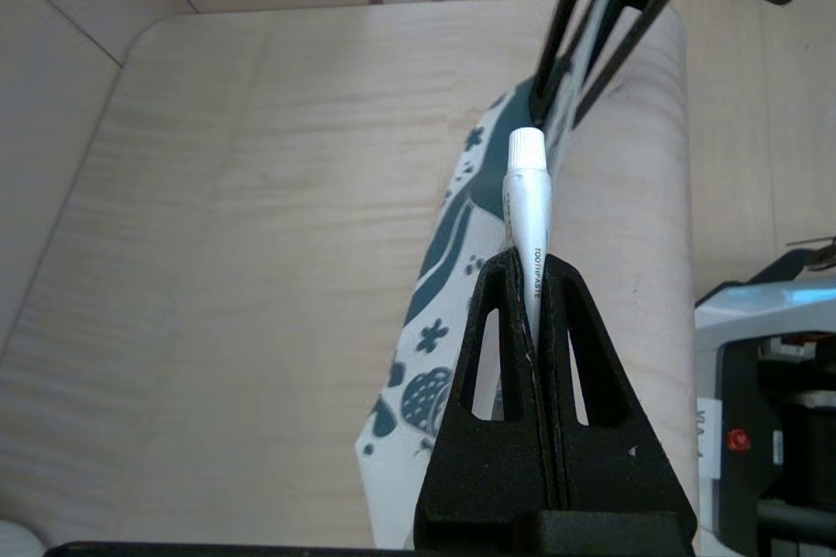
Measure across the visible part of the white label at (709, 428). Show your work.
Physical size: about 10.6 cm
Edges: (709, 398), (709, 478)
Apparent size = 478 - 398 = 80 px
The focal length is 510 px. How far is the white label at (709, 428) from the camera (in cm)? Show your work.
Distance from the camera = focal length * physical size / apparent size = 510 * 10.6 / 80 = 67.6 cm
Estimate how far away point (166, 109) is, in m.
0.312
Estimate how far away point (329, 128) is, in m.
0.291
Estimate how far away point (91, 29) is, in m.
0.309
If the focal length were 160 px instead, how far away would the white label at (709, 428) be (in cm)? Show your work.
Distance from the camera = focal length * physical size / apparent size = 160 * 10.6 / 80 = 21.2 cm
